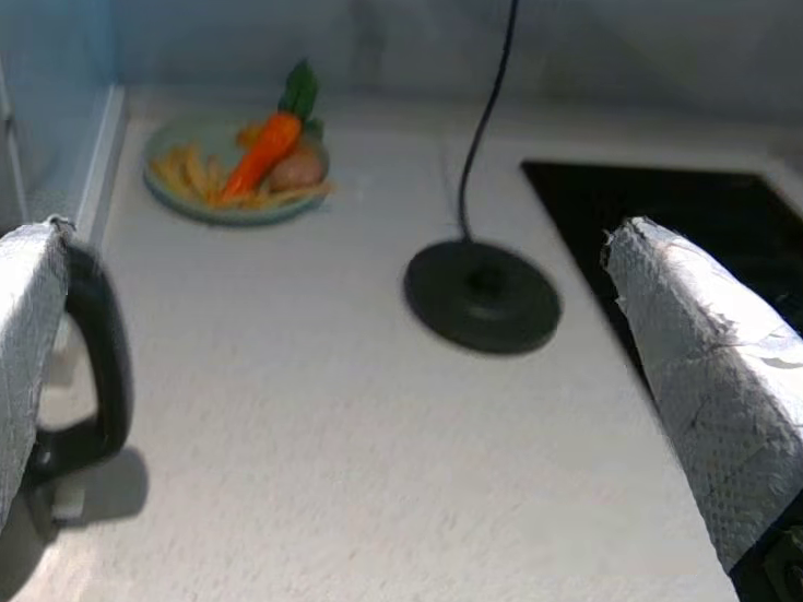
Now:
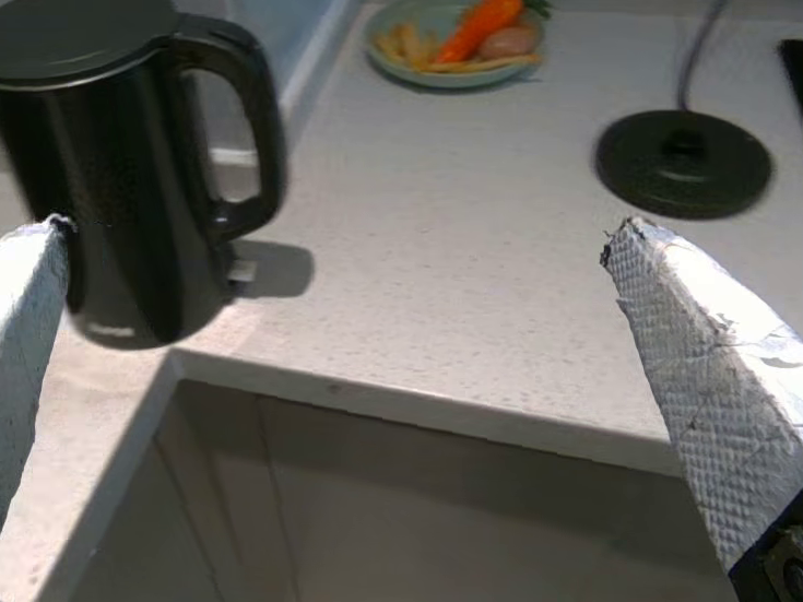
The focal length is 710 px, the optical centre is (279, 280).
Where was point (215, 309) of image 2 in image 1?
[36, 555]
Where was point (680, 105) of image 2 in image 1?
[464, 235]
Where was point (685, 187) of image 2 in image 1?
[496, 324]
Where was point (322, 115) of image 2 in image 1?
[113, 262]
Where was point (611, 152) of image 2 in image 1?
[419, 291]
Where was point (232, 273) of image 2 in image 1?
[56, 510]
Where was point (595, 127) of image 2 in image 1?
[397, 263]
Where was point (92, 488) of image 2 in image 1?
out of view
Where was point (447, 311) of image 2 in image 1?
[310, 505]
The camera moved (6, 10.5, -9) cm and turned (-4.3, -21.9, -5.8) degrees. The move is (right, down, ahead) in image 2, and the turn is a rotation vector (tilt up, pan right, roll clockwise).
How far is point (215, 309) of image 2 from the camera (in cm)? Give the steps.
Match in image 1: (36, 555)
Lens distortion: small
Corrected for the turn = (36, 555) rotated by (4.3, 21.9, 5.8) degrees = (297, 471)
Shift in y = 471 − 309 = 162 px
Pixels from centre = 471 − 280 = 191 px
Depth = (focal length × move down − pixels from centre × move ahead) / shift = (710 × 10.5 − 191 × (-9)) / 162 = (7455 − (-1719)) / 162 = 9174 / 162 = 56.6 cm
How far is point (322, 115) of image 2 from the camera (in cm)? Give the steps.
Match in image 1: (113, 262)
Lens distortion: small
Corrected for the turn = (113, 262) rotated by (4.3, 21.9, 5.8) degrees = (393, 206)
Shift in y = 206 − 115 = 91 px
Pixels from centre = 206 − 280 = -74 px
Depth = (focal length × move down − pixels from centre × move ahead) / shift = (710 × 10.5 − (-74) × (-9)) / 91 = (7455 − 666) / 91 = 6789 / 91 = 74.6 cm
